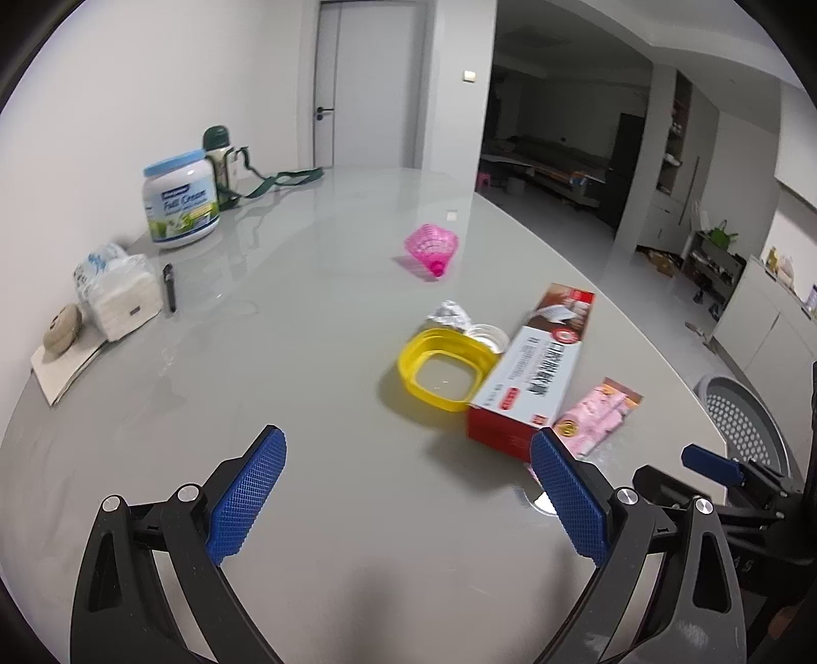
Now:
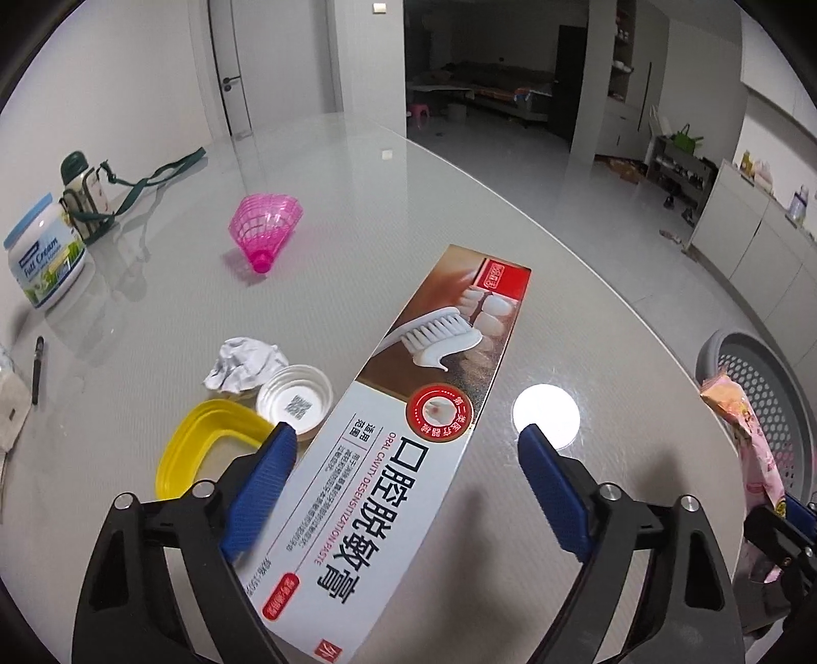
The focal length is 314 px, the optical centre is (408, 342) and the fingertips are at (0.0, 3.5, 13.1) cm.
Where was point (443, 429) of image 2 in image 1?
[568, 340]
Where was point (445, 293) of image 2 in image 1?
[555, 300]
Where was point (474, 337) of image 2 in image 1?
[573, 314]
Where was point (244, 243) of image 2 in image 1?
[426, 254]
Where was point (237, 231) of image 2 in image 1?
[417, 244]
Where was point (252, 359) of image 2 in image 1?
[461, 314]
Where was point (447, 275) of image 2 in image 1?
[554, 293]
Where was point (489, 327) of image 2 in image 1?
[579, 311]
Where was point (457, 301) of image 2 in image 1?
[562, 303]
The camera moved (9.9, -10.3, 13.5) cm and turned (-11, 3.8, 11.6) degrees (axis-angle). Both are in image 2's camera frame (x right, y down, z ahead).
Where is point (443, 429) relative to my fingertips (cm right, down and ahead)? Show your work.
In image 1: (568, 340)
Lens distortion: small
Without the rotation = (568, 340) rotated by (11, -3.8, -11.6) degrees = (537, 250)
Parallax in y = 250 - 429 = -179 px
Pixels from centre = 250 - 342 = -92 px
Depth = (focal length × move down - pixels from centre × move ahead) / parallax = (314 × (-10.3) - (-92) × 13.5) / (-179) = (-3234.2 - (-1242)) / (-179) = -1992.2 / (-179) = 11.1 cm
Right of the camera = (x - centre x) × depth / focal length = (443 - 408) × 11.1 / 314 = 1.2 cm
Down from the camera = (y - centre y) × depth / focal length = (429 - 342) × 11.1 / 314 = 3.1 cm
From the fingertips = (right, down, depth) - fingertips = (1.2, 3.1, 11.1) - (0.0, 3.5, 13.1) = (1.2, -0.4, -2.0) cm
If I closed now, would that point be between the fingertips? yes
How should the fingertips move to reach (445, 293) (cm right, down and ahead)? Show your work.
In image 1: (555, 300)
Lens distortion: too large to triangulate
Estimated depth ≈ 15.5 cm
Right of the camera = (x - centre x) × depth / focal length = (445 - 408) × 15.5 / 314 = 1.8 cm
Down from the camera = (y - centre y) × depth / focal length = (293 - 342) × 15.5 / 314 = -2.4 cm
From the fingertips = (right, down, depth) - fingertips = (1.8, -2.4, 15.5) - (0.0, 3.5, 13.1) = (1.8, -5.9, 2.4) cm
If I closed now, would that point be between the fingertips? no
